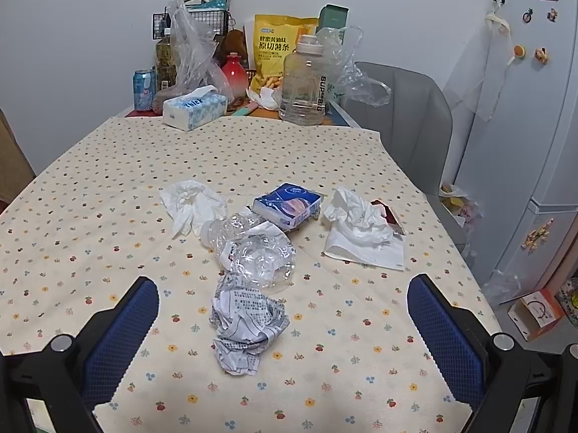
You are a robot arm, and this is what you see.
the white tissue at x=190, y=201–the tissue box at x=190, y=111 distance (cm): 33.7
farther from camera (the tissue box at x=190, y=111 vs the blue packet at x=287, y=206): tissue box
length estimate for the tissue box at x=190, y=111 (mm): 160
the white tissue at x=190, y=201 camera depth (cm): 36.7
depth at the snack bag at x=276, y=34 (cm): 87.6
